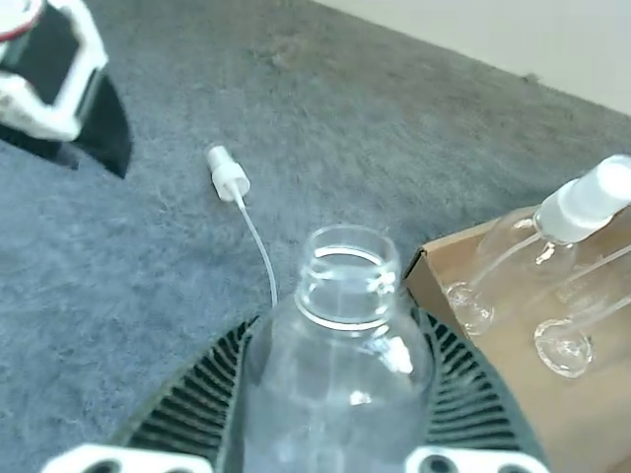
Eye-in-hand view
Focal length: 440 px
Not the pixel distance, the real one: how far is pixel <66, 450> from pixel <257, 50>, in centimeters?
Straight line: 34.2 cm.
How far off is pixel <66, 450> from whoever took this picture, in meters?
Its depth is about 0.224 m.
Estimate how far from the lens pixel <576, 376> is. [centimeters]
Looks like 27.1 cm.
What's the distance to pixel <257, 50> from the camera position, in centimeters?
About 40.9 cm.
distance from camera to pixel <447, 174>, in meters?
It's about 0.351 m away.
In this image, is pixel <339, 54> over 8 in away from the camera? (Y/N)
Y
